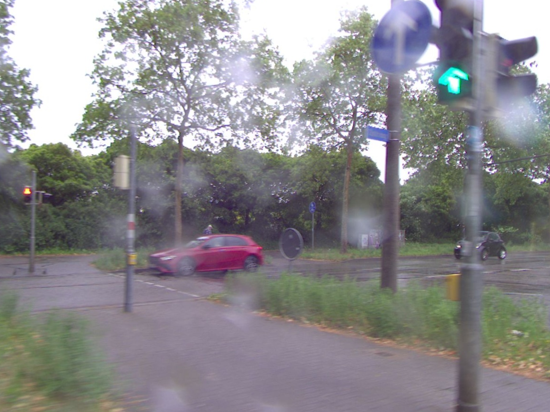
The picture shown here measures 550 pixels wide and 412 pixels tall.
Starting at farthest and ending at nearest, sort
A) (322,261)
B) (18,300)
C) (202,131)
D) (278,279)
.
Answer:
(322,261)
(202,131)
(278,279)
(18,300)

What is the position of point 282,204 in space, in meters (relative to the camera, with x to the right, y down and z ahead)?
(0.41, -0.11, 31.14)

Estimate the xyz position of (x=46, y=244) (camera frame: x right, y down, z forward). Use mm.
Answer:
(-11132, 1819, 21583)

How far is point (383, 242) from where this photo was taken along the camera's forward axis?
8100mm

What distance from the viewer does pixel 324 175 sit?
31746 mm

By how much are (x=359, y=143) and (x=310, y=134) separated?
372cm

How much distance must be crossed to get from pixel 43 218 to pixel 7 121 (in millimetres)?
7055

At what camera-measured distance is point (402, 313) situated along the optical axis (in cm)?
733

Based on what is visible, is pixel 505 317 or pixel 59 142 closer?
pixel 505 317

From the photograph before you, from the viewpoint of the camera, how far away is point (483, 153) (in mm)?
38064

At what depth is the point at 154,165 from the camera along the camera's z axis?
72.9ft

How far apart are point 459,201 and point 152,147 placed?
67.0 feet

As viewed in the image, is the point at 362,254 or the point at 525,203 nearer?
the point at 362,254

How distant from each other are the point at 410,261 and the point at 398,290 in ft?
68.1

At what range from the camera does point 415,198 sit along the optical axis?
1611 inches

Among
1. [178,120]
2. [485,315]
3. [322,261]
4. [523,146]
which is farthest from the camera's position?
[523,146]

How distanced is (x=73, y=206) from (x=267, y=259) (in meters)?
11.7

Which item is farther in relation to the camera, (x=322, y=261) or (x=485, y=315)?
(x=322, y=261)

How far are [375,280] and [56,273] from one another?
398 inches

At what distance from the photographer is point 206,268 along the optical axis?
53.3 feet

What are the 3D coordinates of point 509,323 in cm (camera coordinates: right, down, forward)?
(335, 164, 707)

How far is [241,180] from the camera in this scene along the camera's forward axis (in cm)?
2942

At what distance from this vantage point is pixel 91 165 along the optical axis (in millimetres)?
25944
